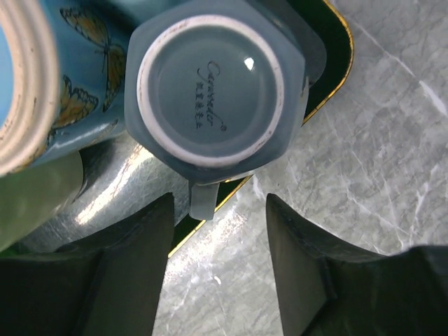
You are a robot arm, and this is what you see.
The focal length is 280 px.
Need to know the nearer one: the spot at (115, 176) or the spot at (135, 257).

the spot at (135, 257)

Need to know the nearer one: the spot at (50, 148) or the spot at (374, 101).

the spot at (50, 148)

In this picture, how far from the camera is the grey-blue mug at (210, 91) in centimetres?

8.7 cm

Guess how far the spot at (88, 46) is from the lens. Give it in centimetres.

10.7 cm

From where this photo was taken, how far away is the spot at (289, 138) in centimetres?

9.5 cm

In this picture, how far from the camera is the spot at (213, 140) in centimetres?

9.1 cm

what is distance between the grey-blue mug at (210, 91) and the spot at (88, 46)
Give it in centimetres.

5.8 cm

